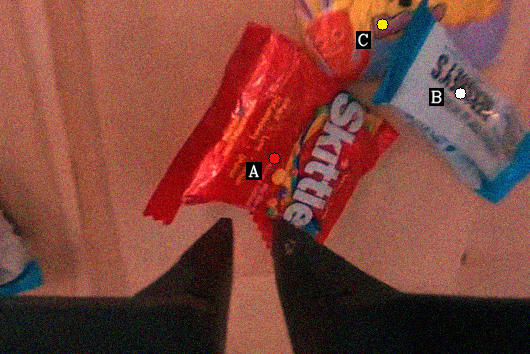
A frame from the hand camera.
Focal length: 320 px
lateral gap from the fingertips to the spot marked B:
3 inches right
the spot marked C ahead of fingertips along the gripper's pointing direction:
1 inch
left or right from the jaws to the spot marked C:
Right
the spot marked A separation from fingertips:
1 inch
